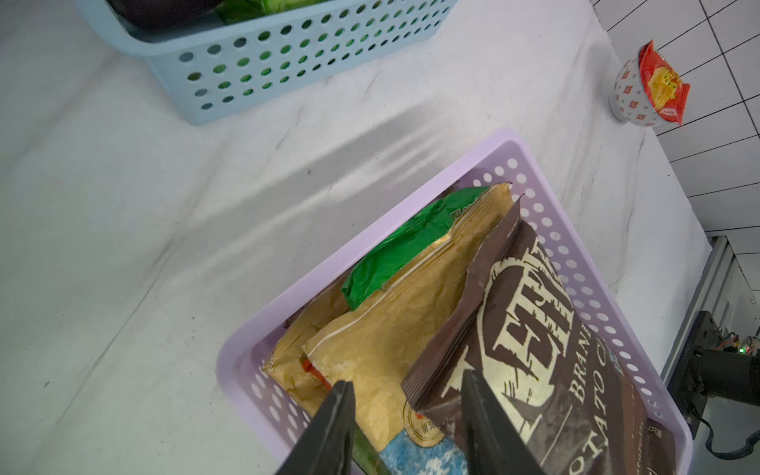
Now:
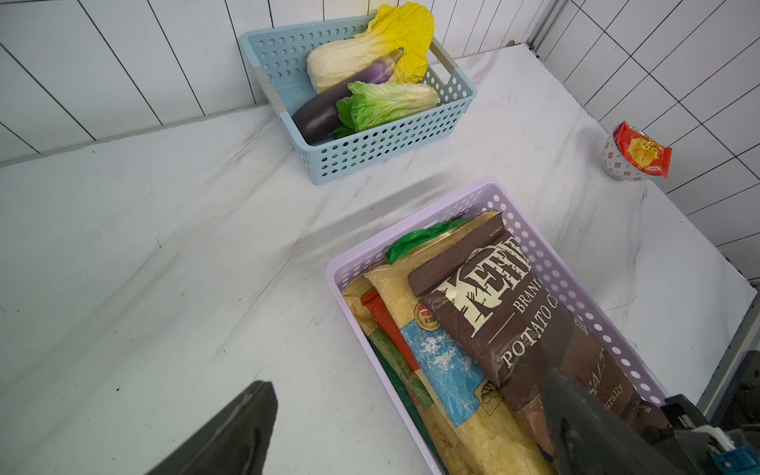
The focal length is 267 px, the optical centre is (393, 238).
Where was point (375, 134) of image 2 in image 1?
[308, 25]
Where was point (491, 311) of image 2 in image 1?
[539, 413]
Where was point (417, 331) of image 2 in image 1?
[410, 452]
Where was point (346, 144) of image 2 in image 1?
[241, 42]
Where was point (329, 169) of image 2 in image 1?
[214, 95]
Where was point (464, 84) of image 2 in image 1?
out of view
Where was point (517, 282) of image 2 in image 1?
[566, 337]
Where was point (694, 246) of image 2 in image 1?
[676, 204]
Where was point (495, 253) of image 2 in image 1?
[527, 278]
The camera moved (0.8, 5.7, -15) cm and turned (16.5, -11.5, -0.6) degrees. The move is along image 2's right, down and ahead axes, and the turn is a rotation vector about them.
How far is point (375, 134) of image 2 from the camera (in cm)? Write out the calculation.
Same point in image 1: (308, 25)
Lens distortion: small, but non-square pixels can throw off triangulation
Depth by eye ≈ 36.3 cm
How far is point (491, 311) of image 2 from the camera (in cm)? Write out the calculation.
Same point in image 1: (539, 413)
Lens distortion: small, but non-square pixels can throw off triangulation
Depth by eye ≈ 24.1 cm
